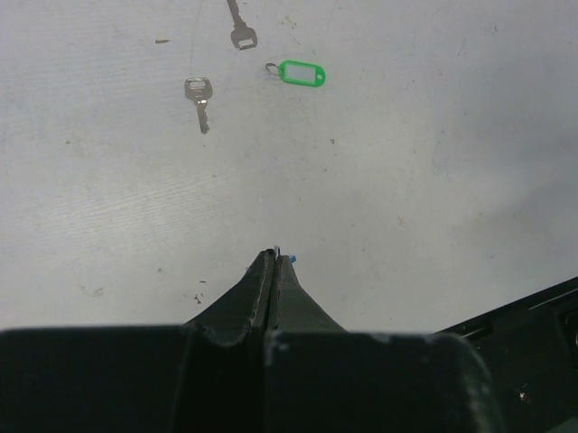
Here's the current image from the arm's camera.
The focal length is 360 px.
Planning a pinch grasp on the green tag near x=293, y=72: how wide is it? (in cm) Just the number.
2
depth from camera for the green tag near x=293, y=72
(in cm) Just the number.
35
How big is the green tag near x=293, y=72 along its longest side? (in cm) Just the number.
5
